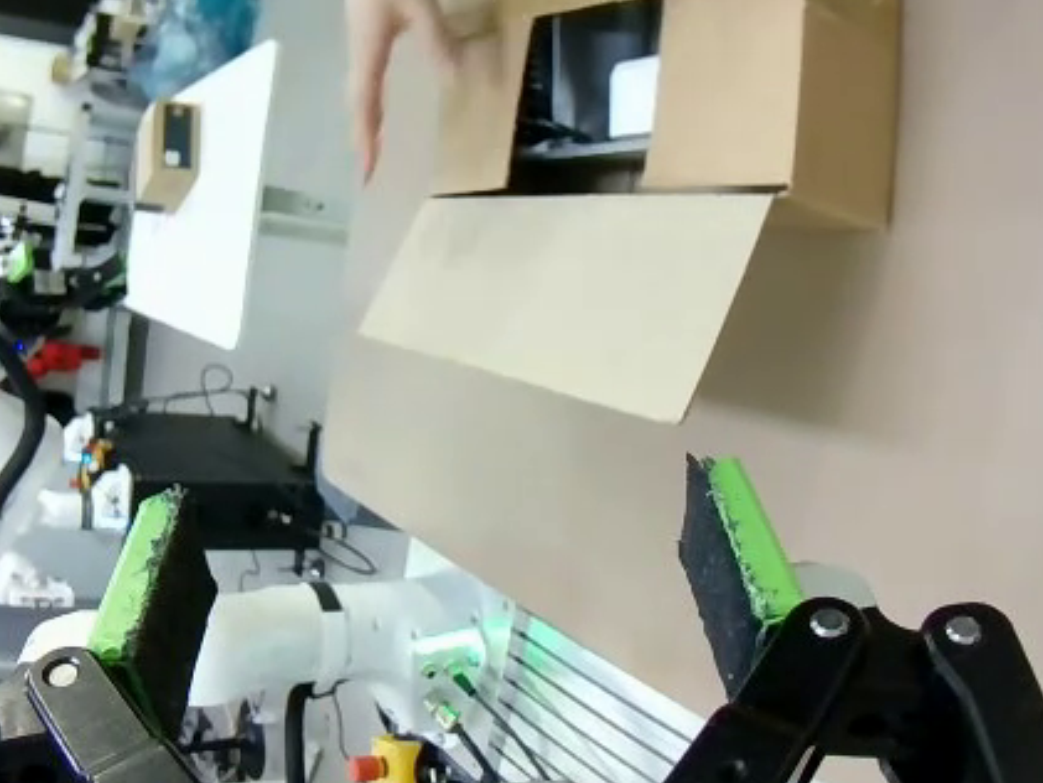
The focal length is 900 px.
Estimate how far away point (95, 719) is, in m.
0.087
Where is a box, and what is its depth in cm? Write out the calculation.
Pixel: (169, 127)
Edge pixels: (167, 102), (167, 211)
Size in the image = 211 - 102 = 109 px
Real size: about 25.8 cm
Depth = focal length * real size / size in the image = 900 * 25.8 / 109 = 213.0 cm
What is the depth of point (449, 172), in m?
0.666
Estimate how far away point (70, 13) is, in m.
4.749
